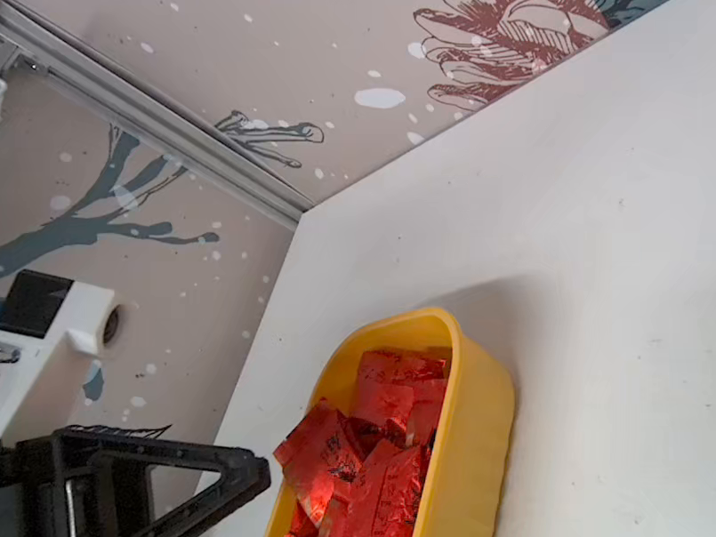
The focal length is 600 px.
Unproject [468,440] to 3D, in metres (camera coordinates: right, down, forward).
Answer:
(0.062, 0.090, 0.326)

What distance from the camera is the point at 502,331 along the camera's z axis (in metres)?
0.412

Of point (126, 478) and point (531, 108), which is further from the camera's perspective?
point (531, 108)

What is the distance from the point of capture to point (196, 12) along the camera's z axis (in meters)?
0.728

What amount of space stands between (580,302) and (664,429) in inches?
4.23

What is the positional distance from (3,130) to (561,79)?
63.2 cm

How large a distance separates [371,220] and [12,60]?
431mm

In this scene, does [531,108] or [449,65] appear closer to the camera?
[531,108]

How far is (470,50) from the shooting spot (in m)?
0.606

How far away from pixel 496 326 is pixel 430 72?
0.326m

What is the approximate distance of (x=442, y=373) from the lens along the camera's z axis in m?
0.378

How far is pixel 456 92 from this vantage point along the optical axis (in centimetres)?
65.6

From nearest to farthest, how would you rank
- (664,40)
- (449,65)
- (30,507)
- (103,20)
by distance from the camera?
1. (30,507)
2. (664,40)
3. (449,65)
4. (103,20)

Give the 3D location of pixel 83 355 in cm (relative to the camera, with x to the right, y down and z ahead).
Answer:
(-12.1, 3.9, 32.5)

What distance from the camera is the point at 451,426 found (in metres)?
0.320

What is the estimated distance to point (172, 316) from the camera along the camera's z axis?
33.10 inches

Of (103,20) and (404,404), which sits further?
(103,20)

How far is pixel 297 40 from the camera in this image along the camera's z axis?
2.287ft

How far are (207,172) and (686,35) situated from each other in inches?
25.71

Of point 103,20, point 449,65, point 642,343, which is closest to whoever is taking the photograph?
point 642,343

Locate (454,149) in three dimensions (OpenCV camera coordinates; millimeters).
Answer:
(101, -111, 603)

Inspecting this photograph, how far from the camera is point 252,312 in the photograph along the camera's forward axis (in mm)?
883

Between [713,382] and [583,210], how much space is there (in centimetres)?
16.9
